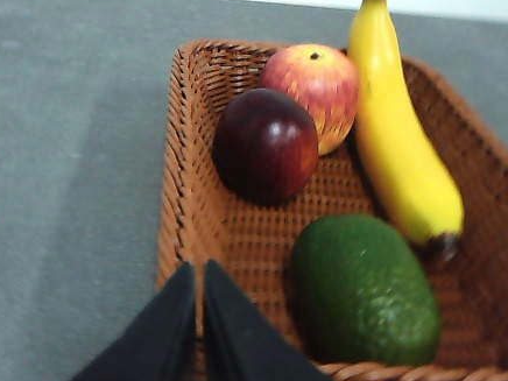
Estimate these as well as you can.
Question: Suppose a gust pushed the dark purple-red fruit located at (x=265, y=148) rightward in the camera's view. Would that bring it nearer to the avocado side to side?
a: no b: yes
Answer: b

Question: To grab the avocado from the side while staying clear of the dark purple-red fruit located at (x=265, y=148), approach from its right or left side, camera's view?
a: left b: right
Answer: b

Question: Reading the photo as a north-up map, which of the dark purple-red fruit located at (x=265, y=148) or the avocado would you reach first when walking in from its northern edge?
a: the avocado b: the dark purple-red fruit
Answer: b

